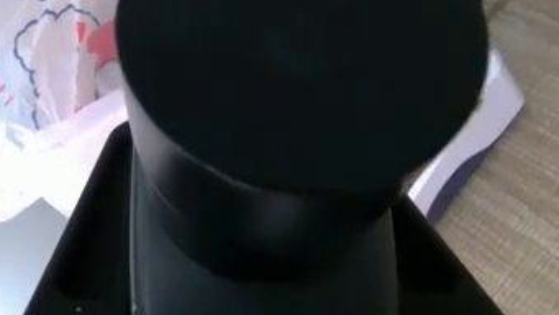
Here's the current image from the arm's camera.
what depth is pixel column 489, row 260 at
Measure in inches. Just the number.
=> 10.4
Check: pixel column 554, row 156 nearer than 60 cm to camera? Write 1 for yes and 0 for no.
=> 1
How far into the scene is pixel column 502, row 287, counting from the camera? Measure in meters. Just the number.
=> 0.260
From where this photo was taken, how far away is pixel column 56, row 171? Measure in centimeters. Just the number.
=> 24.9
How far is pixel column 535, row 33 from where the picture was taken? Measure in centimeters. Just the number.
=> 27.1
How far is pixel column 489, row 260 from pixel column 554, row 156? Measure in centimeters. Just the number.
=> 5.4
